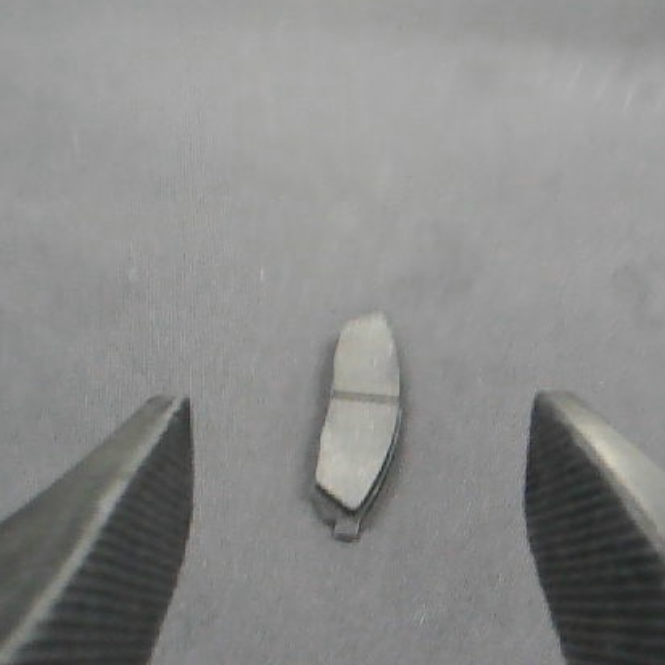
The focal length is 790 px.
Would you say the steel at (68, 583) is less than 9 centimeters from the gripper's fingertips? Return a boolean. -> true
